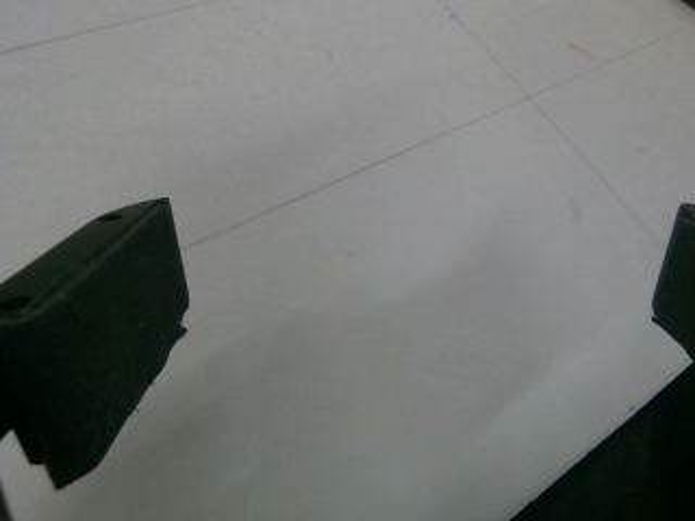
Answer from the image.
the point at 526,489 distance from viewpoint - 11.4 centimeters
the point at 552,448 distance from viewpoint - 11.9 centimeters
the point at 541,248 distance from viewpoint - 14.5 centimeters
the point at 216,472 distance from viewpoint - 11.1 centimeters
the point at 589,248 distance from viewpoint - 14.7 centimeters
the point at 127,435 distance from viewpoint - 11.3 centimeters
